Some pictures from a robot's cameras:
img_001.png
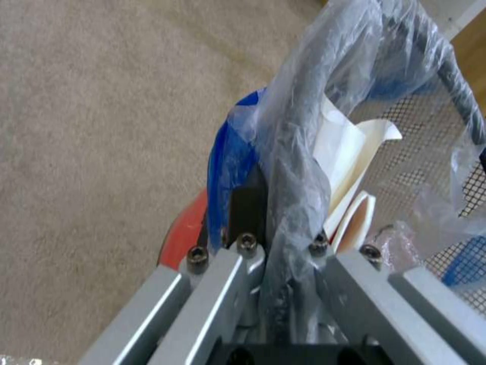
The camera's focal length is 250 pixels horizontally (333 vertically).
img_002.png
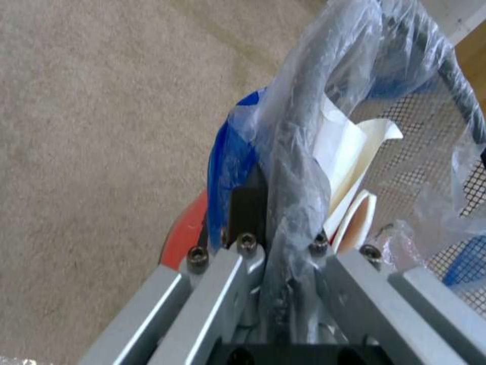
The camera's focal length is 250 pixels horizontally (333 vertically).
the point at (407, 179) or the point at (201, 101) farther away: The point at (201, 101).
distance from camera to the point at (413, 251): 21.3 cm.
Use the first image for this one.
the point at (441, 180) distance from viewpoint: 18.8 cm.
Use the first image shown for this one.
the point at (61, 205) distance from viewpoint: 39.7 cm.
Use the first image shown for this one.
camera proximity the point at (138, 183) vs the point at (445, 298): The point at (445, 298).
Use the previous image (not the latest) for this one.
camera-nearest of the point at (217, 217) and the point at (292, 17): The point at (217, 217).
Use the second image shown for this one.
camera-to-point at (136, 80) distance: 50.8 cm.
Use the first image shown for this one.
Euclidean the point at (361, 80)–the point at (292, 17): 90.8 cm.
